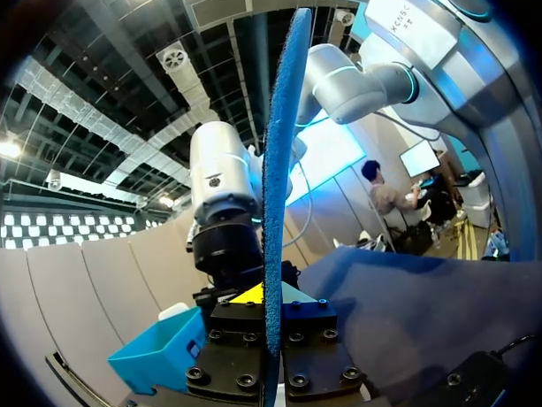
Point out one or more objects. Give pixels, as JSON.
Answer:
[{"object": "flat blue foam insole", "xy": [281, 172]}]

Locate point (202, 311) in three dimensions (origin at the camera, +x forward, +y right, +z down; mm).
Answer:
(194, -86, 133)

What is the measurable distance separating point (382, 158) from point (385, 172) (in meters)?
0.201

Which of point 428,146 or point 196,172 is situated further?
point 428,146

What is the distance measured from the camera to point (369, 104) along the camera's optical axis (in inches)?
11.74

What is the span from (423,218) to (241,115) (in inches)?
261.32

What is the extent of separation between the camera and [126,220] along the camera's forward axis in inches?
243.46

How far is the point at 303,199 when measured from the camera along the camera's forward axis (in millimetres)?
2202

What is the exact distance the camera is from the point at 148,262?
6.618ft

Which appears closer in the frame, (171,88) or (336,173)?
(336,173)

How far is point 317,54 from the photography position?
0.295m

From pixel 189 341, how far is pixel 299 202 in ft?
6.520

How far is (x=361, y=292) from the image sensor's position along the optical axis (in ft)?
1.342

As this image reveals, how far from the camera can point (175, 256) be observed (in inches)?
93.97

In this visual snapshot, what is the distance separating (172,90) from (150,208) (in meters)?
5.189

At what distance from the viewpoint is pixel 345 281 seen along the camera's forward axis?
530 mm

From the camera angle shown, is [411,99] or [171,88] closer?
[411,99]

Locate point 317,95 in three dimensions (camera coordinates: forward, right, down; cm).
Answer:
(34.0, 9.7, -22.8)
